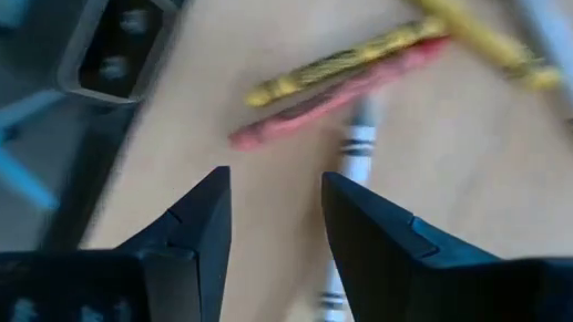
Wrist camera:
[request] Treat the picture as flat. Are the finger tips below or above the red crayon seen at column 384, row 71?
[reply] The finger tips appear below the red crayon seen at column 384, row 71 in the picture.
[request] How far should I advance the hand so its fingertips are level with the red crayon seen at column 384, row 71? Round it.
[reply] Approx. 5 cm.
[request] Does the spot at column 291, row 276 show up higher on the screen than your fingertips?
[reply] No.
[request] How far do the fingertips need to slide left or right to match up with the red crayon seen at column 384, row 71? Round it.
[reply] Probably 4 cm to the right.
